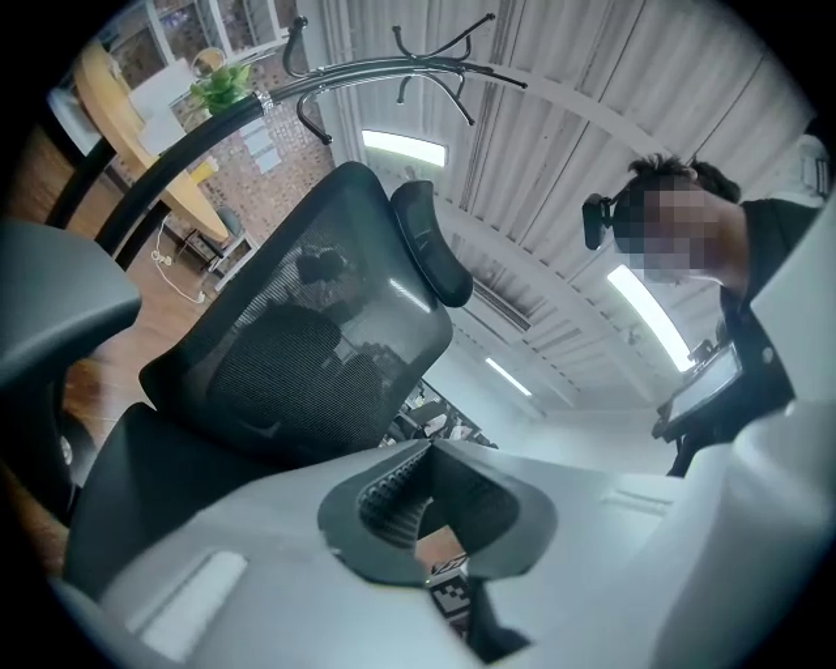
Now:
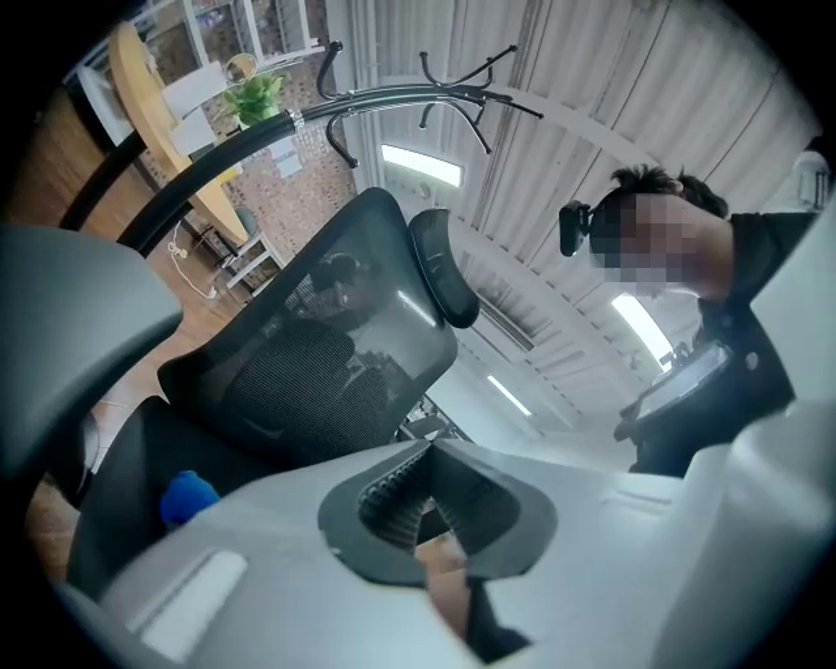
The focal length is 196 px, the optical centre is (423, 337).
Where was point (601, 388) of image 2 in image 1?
[599, 365]
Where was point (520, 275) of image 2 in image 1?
[512, 254]
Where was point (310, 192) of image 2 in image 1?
[291, 185]
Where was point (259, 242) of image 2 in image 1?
[244, 241]
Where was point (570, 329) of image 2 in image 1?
[565, 307]
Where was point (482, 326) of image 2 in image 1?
[477, 308]
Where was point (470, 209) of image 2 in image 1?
[458, 189]
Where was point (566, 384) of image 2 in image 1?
[564, 362]
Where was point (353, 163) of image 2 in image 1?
[327, 140]
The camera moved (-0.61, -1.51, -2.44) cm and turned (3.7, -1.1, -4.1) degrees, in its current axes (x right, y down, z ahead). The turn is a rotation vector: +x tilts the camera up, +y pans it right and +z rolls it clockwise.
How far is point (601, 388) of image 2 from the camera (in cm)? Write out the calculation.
Match in image 1: (599, 365)
Lens distortion: too large to triangulate
Estimated depth ≈ 217.0 cm
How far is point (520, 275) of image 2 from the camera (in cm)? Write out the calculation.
Match in image 1: (512, 254)
Lens distortion: too large to triangulate
Estimated depth ≈ 211.9 cm
